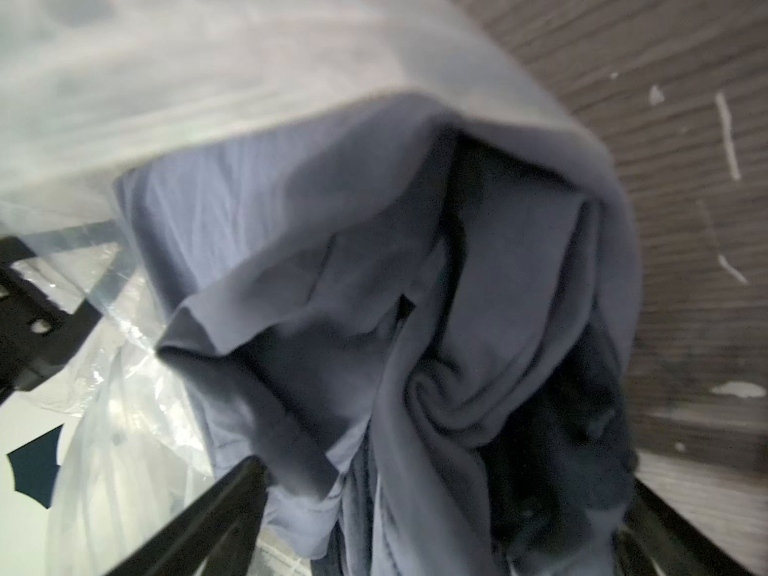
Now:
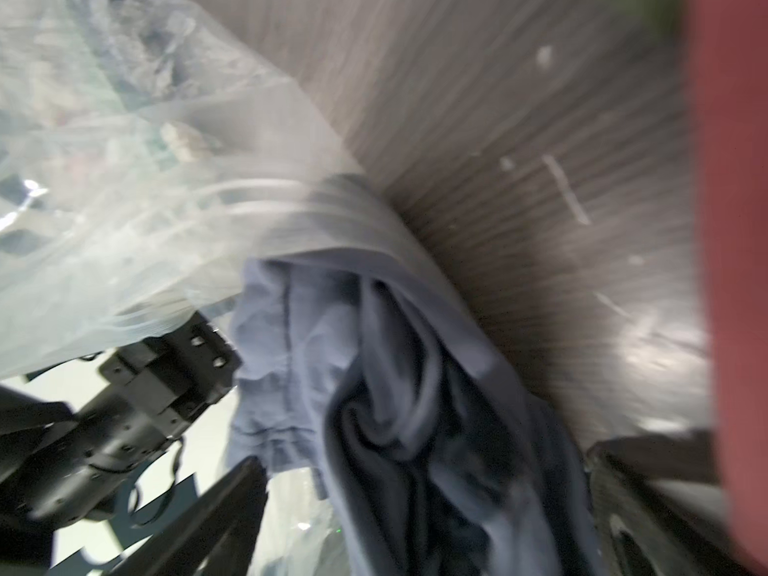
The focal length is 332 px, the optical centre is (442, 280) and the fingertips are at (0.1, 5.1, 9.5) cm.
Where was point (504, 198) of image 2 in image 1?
[634, 136]
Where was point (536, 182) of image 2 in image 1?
[689, 123]
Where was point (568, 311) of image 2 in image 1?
[672, 273]
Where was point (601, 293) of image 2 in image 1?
[724, 256]
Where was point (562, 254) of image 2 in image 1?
[691, 210]
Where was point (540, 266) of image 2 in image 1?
[655, 221]
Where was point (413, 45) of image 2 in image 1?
out of view
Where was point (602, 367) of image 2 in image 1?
[688, 333]
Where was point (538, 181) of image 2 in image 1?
[692, 123]
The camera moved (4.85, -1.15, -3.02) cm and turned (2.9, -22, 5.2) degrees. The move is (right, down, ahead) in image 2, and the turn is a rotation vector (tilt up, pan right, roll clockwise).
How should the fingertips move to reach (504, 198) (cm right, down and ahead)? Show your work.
Match in image 1: (634, 136)
Lens distortion: small
Corrected for the turn = (634, 136) rotated by (-2.9, 22, -5.2) degrees = (835, 75)
Disparity in x = 835 - 504 = 331 px
Pixels from centre = 835 - 442 = 393 px
Depth = (focal length · move right - pixels from centre · move ahead) / disparity = (332 · 4.85 - 393 · (-3.02)) / 331 = (1610.2 - (-1186.86)) / 331 = 2797.06 / 331 = 8.5 cm
Right of the camera = (x - centre x) · depth / focal length = (504 - 442) · 8.5 / 332 = 1.6 cm
Down from the camera = (y - centre y) · depth / focal length = (198 - 280) · 8.5 / 332 = -2.1 cm
Offset = (right, down, depth) - fingertips = (1.6, -2.1, 8.5) - (0.1, 5.1, 9.5) = (1.5, -7.2, -1.0) cm
Between the fingers? no
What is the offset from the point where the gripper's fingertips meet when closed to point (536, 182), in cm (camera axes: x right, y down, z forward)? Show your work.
Match in image 1: (689, 123)
Lens distortion: small
Corrected for the turn = (689, 123) rotated by (-2.9, 22, -5.2) degrees = (942, 31)
Disparity in x = 942 - 536 = 406 px
Pixels from centre = 942 - 442 = 500 px
Depth = (focal length · move right - pixels from centre · move ahead) / disparity = (332 · 4.85 - 500 · (-3.02)) / 406 = (1610.2 - (-1510)) / 406 = 3120.2 / 406 = 7.7 cm
Right of the camera ≈ 2.2 cm
Down from the camera ≈ -2.1 cm
Offset = (right, down, depth) - fingertips = (2.2, -2.1, 7.7) - (0.1, 5.1, 9.5) = (2.1, -7.2, -1.8) cm
Between the fingers? no
